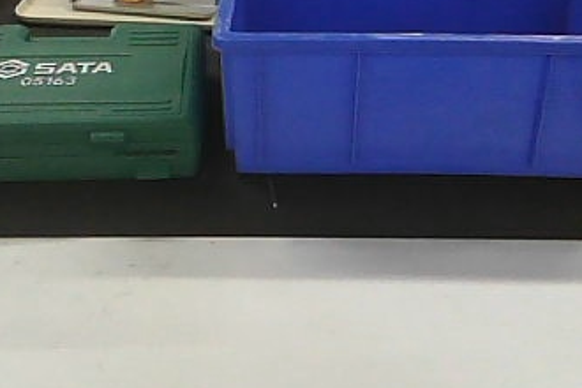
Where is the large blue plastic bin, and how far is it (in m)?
(343, 52), 0.863 m
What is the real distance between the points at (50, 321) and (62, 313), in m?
0.014
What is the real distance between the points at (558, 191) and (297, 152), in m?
0.288
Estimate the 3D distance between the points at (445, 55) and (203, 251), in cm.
31.8
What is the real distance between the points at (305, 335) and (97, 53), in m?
0.440
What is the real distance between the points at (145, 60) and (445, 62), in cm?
36.5
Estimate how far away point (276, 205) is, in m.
0.922
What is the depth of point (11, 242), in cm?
91.7
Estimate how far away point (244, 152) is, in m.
0.938
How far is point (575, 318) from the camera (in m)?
0.813
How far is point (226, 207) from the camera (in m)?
0.927
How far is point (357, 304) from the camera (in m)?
0.829
